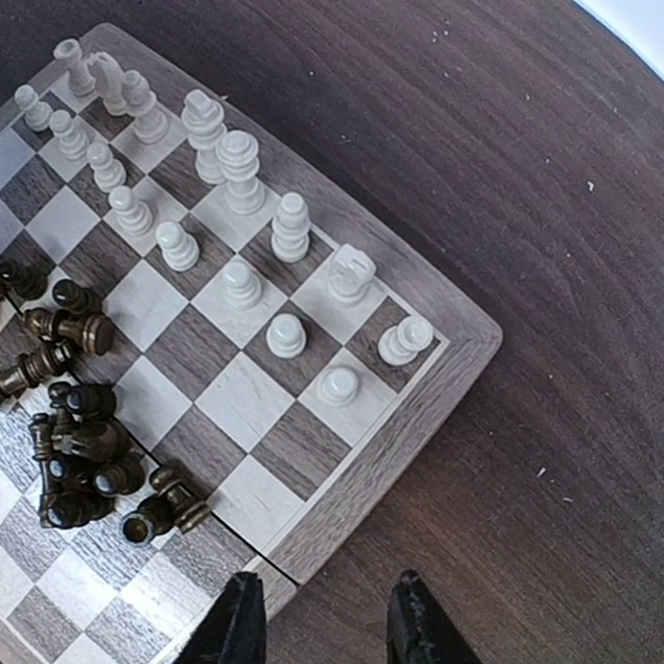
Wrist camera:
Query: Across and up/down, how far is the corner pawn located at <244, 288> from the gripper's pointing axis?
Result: Left: 3.2cm, up: 2.8cm.
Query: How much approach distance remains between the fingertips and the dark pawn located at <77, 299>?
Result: 10.2cm.
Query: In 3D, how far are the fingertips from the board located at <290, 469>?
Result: 9.9cm.
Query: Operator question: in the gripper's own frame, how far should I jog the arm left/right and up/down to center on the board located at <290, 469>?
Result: Left: 1.3cm, down: 3.9cm.
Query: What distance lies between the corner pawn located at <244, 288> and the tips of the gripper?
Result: 12.6cm.
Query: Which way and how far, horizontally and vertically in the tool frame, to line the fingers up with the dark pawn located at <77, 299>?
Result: Left: 9.8cm, up: 3.0cm.
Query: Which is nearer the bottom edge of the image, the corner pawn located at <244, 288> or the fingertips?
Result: The fingertips.
